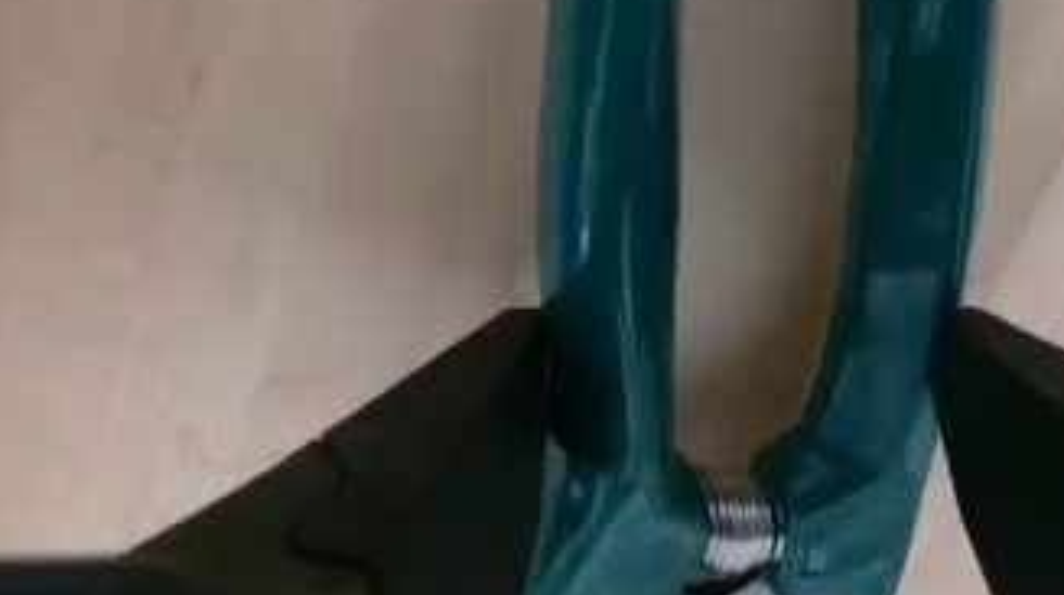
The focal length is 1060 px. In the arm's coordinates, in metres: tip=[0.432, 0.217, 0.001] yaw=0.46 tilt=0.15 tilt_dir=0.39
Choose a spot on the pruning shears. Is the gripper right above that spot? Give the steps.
Pruning shears: at (613, 173)
Spot straight below the gripper: (728, 318)
Gap right in the picture ≈ -0.014 m
Gap up in the picture ≈ 0.025 m
Picture right, in the arm's axes = (cos(yaw), sin(yaw)) = (cos(0.46), sin(0.46)) = (0.896, 0.444)
Picture up, in the arm's axes = (-sin(yaw), cos(yaw)) = (-0.444, 0.896)
Move = gap right × picture right + gap up × picture up = -0.014 × (0.896, 0.444) + 0.025 × (-0.444, 0.896) = (-0.024, 0.016) m
New position = tip + move = (0.432, 0.217) + (-0.024, 0.016) = (0.408, 0.233) m
Distance to move = √((-0.024)² + 0.016²) = 0.029 m
Lined up (within 0.02 m)? 0.029 ≥ 0.02, so no
